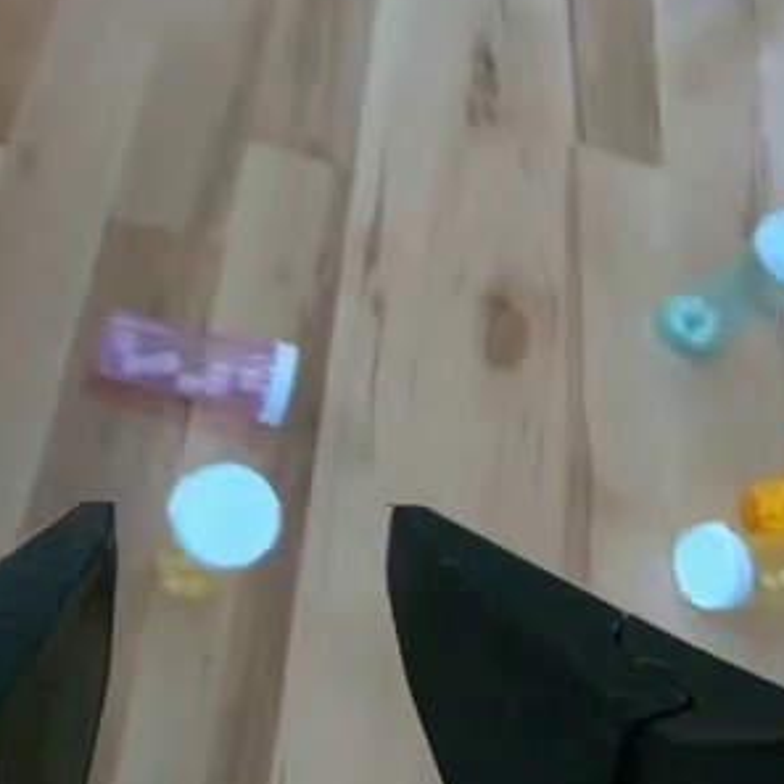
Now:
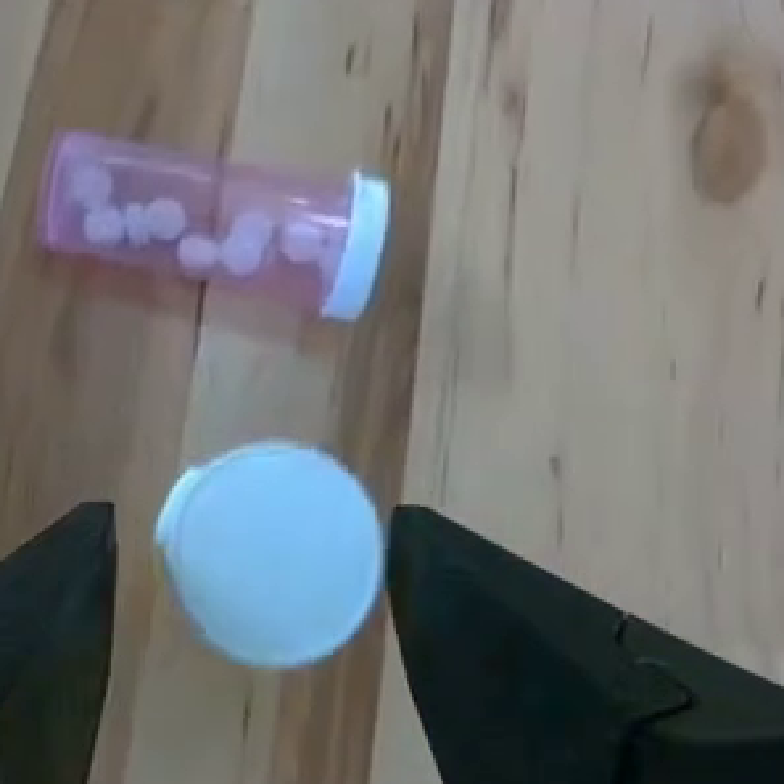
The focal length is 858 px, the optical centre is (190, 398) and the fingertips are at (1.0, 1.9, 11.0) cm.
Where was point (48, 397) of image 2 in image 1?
[96, 464]
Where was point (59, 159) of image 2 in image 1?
[108, 325]
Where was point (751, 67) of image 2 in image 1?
[522, 292]
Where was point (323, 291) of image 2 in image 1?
[260, 408]
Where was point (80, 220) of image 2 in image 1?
[119, 361]
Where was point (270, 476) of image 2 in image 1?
[230, 483]
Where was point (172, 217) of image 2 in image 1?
[173, 362]
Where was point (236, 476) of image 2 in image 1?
[214, 481]
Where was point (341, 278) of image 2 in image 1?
[270, 400]
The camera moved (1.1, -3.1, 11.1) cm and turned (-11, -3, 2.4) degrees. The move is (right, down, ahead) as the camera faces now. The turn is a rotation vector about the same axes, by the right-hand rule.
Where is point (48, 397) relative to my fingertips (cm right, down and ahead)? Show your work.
In image 1: (96, 464)
Lens distortion: small
With the camera's turn undone = (96, 464) rotated by (11, 3, -2.4) degrees = (141, 302)
Shift in y = 302 − 397 = -95 px
Pixels from centre = 302 − 398 = -96 px
Depth = (focal length × move down − pixels from centre × move ahead) ÷ shift = (858 × (-3.1) − (-96) × 11.1) ÷ (-95) = (-2659.8 − (-1065.6)) ÷ (-95) = -1594.2 ÷ (-95) = 16.8 cm
Right of the camera = (x − centre x) × depth ÷ focal length = (48 − 190) × 16.8 ÷ 858 = -2.8 cm
Down from the camera = (y − centre y) × depth ÷ focal length = (397 − 398) × 16.8 ÷ 858 = 0.0 cm
From the fingertips = (right, down, depth) − fingertips = (-2.8, 0.0, 16.8) − (1.0, 1.9, 11.0) = (-3.8, -1.9, 5.8) cm
Is that point where the fingertips would close? no
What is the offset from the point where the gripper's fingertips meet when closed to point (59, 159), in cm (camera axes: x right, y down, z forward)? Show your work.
In image 1: (108, 325)
Lens distortion: small
With the camera's turn undone = (108, 325) rotated by (11, 3, -2.4) degrees = (145, 158)
Shift in x = 145 − 59 = 86 px
Pixels from centre = 145 − 190 = -45 px
Depth = (focal length × move right − pixels from centre × move ahead) ÷ shift = (858 × 1.1 − (-45) × 11.1) ÷ 86 = (943.8 − (-499.5)) ÷ 86 = 1443.3 ÷ 86 = 16.8 cm
Right of the camera = (x − centre x) × depth ÷ focal length = (59 − 190) × 16.8 ÷ 858 = -2.6 cm
Down from the camera = (y − centre y) × depth ÷ focal length = (159 − 398) × 16.8 ÷ 858 = -4.7 cm
From the fingertips = (right, down, depth) − fingertips = (-2.6, -4.7, 16.8) − (1.0, 1.9, 11.0) = (-3.6, -6.6, 5.8) cm
Is that point where the fingertips would close? no
